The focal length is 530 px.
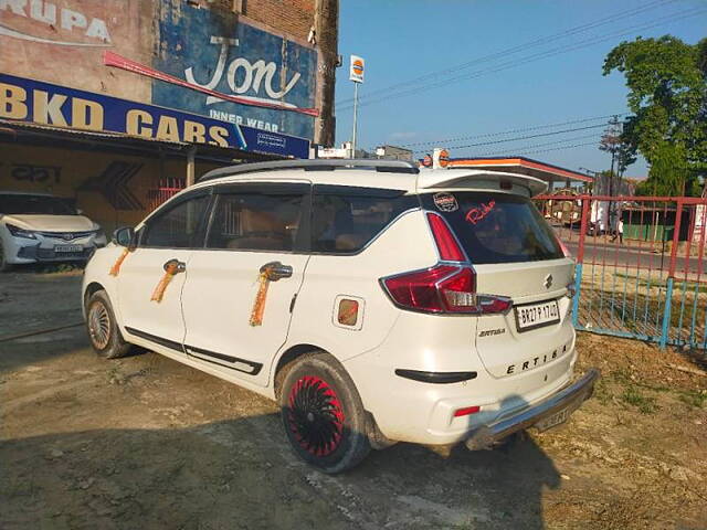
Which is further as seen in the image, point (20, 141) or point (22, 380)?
point (20, 141)

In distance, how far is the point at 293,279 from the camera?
10.6 ft

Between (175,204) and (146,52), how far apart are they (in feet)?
35.8

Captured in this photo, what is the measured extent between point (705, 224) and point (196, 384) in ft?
19.3

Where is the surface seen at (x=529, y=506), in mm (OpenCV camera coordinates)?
(978, 1339, 2959)

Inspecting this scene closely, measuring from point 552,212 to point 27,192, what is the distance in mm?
10412

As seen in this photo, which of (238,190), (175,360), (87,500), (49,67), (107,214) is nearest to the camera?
(87,500)

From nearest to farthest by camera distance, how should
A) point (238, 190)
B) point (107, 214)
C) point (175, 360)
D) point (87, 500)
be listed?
point (87, 500) < point (238, 190) < point (175, 360) < point (107, 214)

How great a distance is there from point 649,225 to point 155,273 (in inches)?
296

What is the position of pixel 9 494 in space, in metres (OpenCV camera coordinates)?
(-1.83, 1.22, 2.84)

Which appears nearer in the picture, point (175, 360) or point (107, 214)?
point (175, 360)

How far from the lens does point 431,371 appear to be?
104 inches

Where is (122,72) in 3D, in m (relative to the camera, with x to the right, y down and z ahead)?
(-5.67, -4.72, 13.07)

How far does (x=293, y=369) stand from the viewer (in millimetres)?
3229

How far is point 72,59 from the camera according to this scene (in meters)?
12.2

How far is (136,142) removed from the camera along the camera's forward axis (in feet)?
41.8

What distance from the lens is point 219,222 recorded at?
156 inches

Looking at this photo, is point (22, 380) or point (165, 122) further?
point (165, 122)

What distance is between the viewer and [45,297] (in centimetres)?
809

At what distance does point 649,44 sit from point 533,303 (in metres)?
36.9

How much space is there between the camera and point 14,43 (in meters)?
11.3

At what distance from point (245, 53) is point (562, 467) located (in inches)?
596

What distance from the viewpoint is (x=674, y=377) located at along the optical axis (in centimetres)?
536
